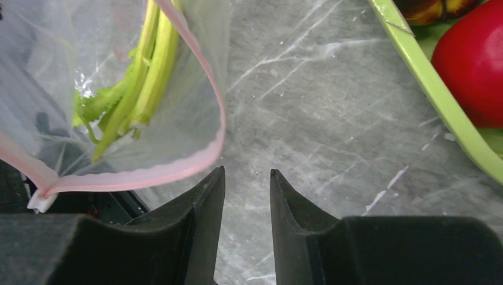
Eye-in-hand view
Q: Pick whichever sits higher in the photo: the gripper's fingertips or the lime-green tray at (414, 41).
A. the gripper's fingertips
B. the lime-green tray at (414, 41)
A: B
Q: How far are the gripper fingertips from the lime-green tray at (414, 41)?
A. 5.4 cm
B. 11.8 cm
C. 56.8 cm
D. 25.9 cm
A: B
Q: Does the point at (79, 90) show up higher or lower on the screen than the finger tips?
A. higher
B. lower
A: A
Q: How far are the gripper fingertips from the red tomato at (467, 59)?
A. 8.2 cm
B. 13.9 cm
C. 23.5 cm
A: B
